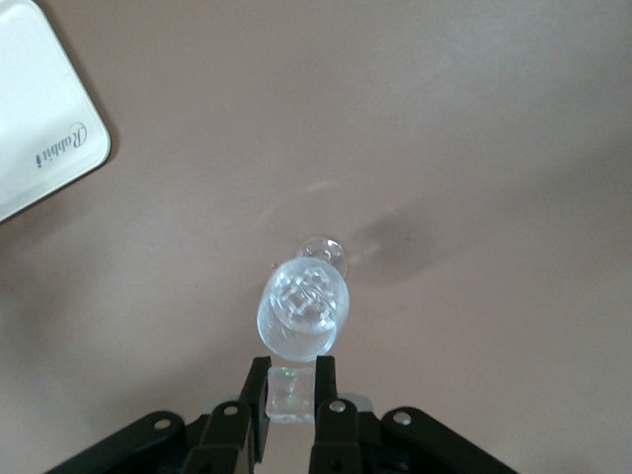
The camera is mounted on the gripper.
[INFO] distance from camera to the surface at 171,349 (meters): 0.541
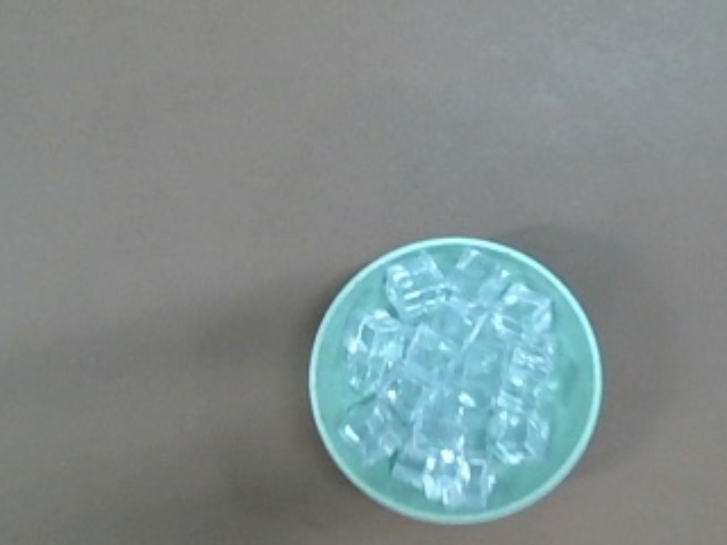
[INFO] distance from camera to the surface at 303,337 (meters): 0.457
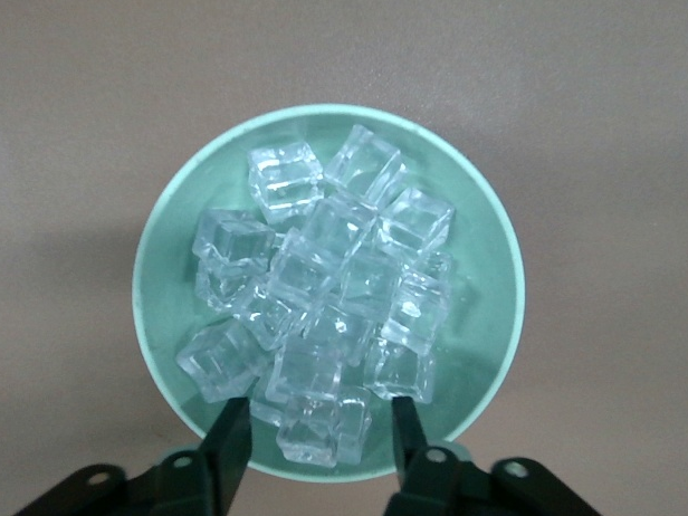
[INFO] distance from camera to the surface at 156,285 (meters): 0.151
